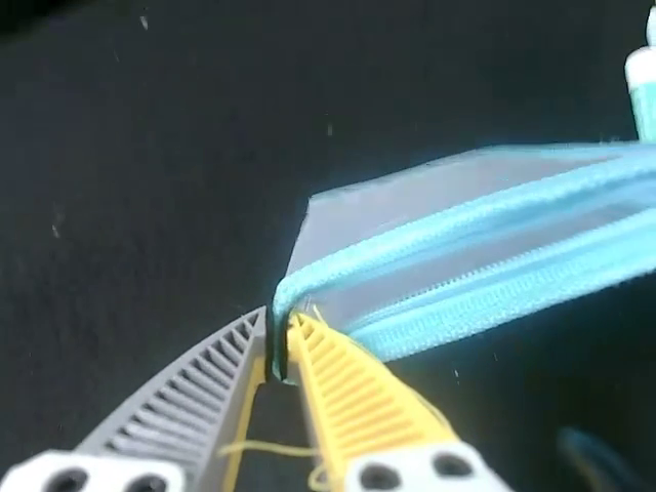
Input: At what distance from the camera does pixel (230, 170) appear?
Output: Approximately 0.345m.
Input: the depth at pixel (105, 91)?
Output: Approximately 0.385m.
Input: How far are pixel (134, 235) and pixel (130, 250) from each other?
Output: Approximately 0.012m.
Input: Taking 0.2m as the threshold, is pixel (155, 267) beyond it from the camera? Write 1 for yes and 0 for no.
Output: 1
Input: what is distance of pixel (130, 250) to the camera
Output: Approximately 0.348m.
